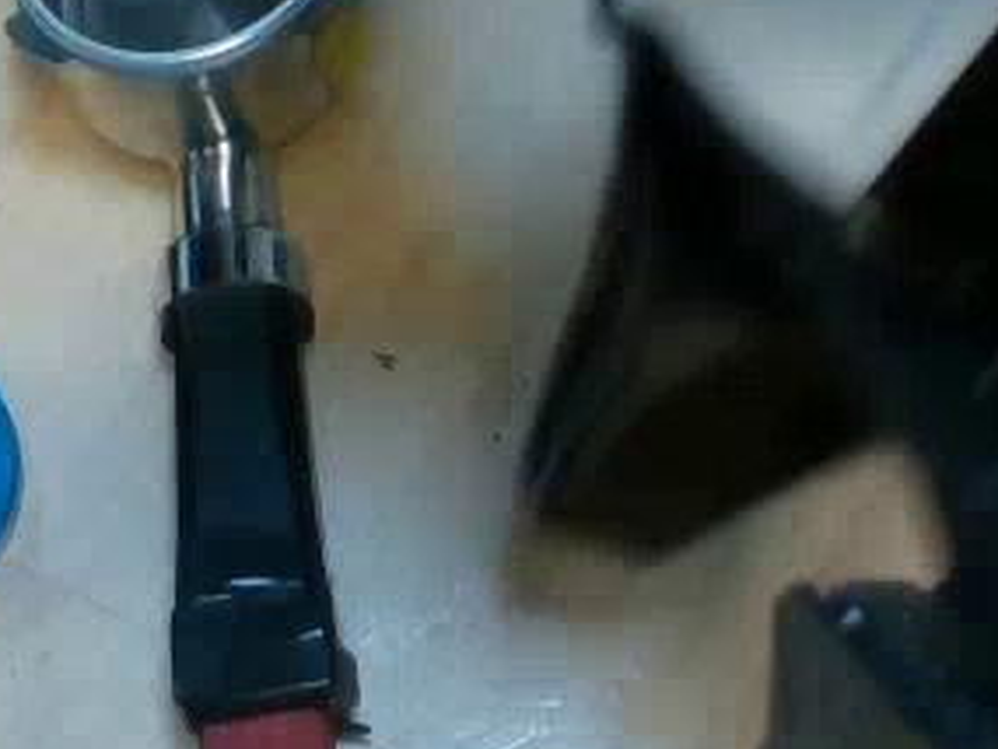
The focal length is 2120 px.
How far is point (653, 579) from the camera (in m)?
0.344
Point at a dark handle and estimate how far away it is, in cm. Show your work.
Location: (257, 635)
Edges: (233, 284), (265, 709)
Apparent span = √((265 - 233)² + (709 - 284)²) = 426 px
Physical span ≈ 7.0 cm
Depth = focal length · physical span / apparent span = 2120 · 7.0 / 426 = 34.8 cm
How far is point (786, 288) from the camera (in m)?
0.231
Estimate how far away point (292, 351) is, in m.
0.345
